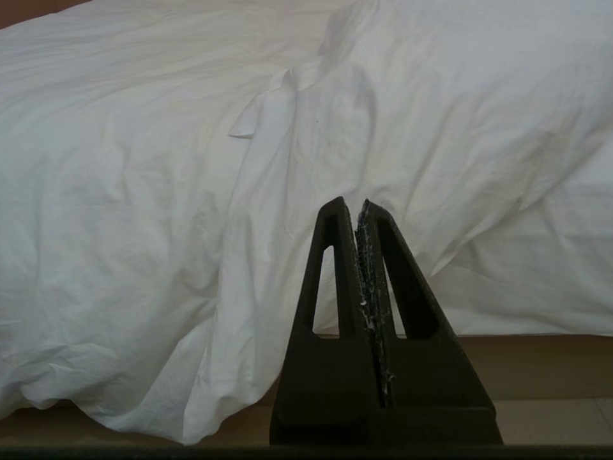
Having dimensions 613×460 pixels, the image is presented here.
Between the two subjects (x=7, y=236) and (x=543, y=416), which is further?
(x=543, y=416)

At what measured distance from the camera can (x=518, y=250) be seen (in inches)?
19.07

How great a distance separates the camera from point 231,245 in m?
0.446

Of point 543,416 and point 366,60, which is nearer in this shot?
point 366,60

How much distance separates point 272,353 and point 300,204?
0.527 feet

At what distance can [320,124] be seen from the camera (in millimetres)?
428

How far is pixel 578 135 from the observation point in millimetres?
414

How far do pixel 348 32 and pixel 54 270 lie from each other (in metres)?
0.438

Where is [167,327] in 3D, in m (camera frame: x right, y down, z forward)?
(-0.161, 0.113, 0.486)

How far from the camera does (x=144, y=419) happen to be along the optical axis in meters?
0.524

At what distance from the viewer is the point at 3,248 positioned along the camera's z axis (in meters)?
0.481

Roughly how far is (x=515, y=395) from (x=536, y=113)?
0.585 m

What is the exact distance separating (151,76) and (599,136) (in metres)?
0.608

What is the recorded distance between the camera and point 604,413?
29.93 inches

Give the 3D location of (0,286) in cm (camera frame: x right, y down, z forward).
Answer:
(-34.9, 6.5, 48.3)

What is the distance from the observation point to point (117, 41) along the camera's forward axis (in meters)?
0.831

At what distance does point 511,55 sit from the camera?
409mm

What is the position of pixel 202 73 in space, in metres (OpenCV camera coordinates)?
(-0.157, -0.236, 0.627)

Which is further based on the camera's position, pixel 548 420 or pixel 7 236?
pixel 548 420

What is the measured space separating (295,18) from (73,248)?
2.595 feet

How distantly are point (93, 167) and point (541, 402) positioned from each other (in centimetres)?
84.6
